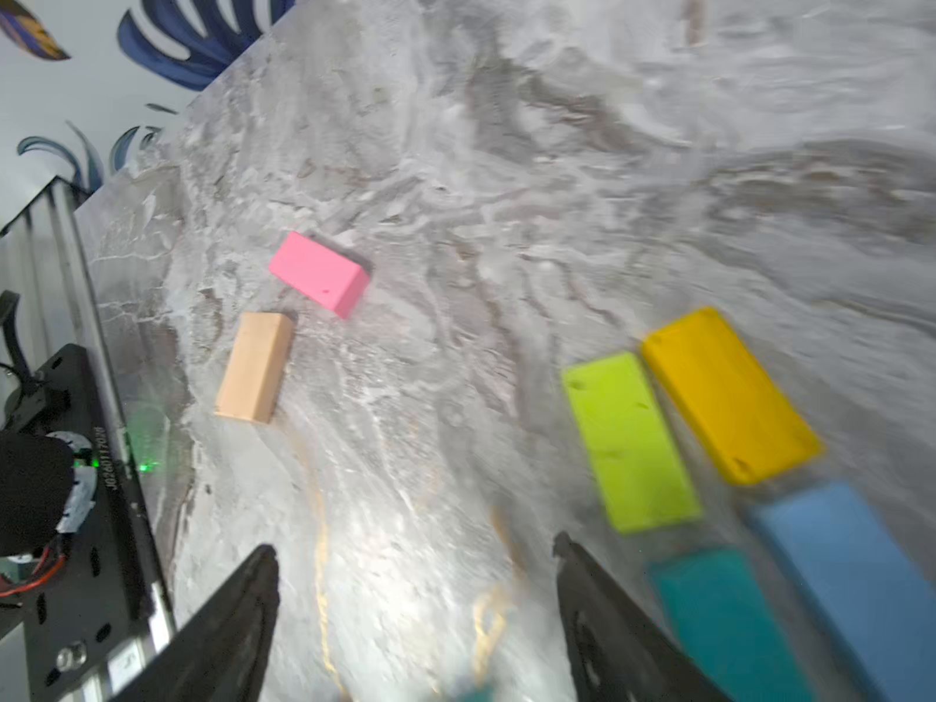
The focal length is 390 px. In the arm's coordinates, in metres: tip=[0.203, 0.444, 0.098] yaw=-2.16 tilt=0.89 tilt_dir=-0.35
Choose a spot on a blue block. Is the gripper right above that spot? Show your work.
Blue block: at (836, 557)
Going straight down, the gripper lands at: (477, 546)
Offset right in the image ≈ 0.119 m
Offset up in the image ≈ 0.000 m
Image right, in the arm's axes = (cos(yaw), sin(yaw)) = (cos(-2.16), sin(-2.16)) = (-0.556, -0.831)
Image up, in the arm's axes = (-sin(yaw), cos(yaw)) = (0.831, -0.556)
Move = offset right × image right + offset up × image up = 0.119 × (-0.556, -0.831) + 0.000 × (0.831, -0.556) = (-0.066, -0.099) m
Target = tip + move = (0.203, 0.444) + (-0.066, -0.099) = (0.137, 0.345) m
Length of the move = √((-0.066)² + (-0.099)²) = 0.119 m
Lined up (within 0.02 m)? 0.119 ≥ 0.02, so no
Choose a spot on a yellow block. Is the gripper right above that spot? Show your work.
Yellow block: at (759, 440)
Going straight down, the gripper lands at: (477, 546)
Offset right in the image ≈ 0.106 m
Offset up in the image ≈ 0.035 m
Image right, in the arm's axes = (cos(yaw), sin(yaw)) = (cos(-2.16), sin(-2.16)) = (-0.556, -0.831)
Image up, in the arm's axes = (-sin(yaw), cos(yaw)) = (0.831, -0.556)
Move = offset right × image right + offset up × image up = 0.106 × (-0.556, -0.831) + 0.035 × (0.831, -0.556) = (-0.030, -0.108) m
Target = tip + move = (0.203, 0.444) + (-0.030, -0.108) = (0.173, 0.336) m
Length of the move = √((-0.030)² + (-0.108)²) = 0.112 m
Lined up (within 0.02 m)? 0.112 ≥ 0.02, so no
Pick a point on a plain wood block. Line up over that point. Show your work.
Plain wood block: at (251, 381)
Going straight down, the gripper lands at: (477, 546)
Offset right in the image ≈ -0.121 m
Offset up in the image ≈ 0.074 m
Image right, in the arm's axes = (cos(yaw), sin(yaw)) = (cos(-2.16), sin(-2.16)) = (-0.556, -0.831)
Image up, in the arm's axes = (-sin(yaw), cos(yaw)) = (0.831, -0.556)
Move = offset right × image right + offset up × image up = -0.121 × (-0.556, -0.831) + 0.074 × (0.831, -0.556) = (0.129, 0.059) m
Target = tip + move = (0.203, 0.444) + (0.129, 0.059) = (0.332, 0.503) m
Length of the move = √(0.129² + 0.059²) = 0.142 m
Already lined up (within 0.02 m)? 0.142 ≥ 0.02, so no
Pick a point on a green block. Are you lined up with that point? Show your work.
Green block: at (649, 495)
Going straight down, the gripper lands at: (477, 546)
Offset right in the image ≈ 0.068 m
Offset up in the image ≈ 0.018 m
Image right, in the arm's axes = (cos(yaw), sin(yaw)) = (cos(-2.16), sin(-2.16)) = (-0.556, -0.831)
Image up, in the arm's axes = (-sin(yaw), cos(yaw)) = (0.831, -0.556)
Move = offset right × image right + offset up × image up = 0.068 × (-0.556, -0.831) + 0.018 × (0.831, -0.556) = (-0.023, -0.067) m
Target = tip + move = (0.203, 0.444) + (-0.023, -0.067) = (0.180, 0.377) m
Length of the move = √((-0.023)² + (-0.067)²) = 0.071 m
Lined up (within 0.02 m)? 0.071 ≥ 0.02, so no
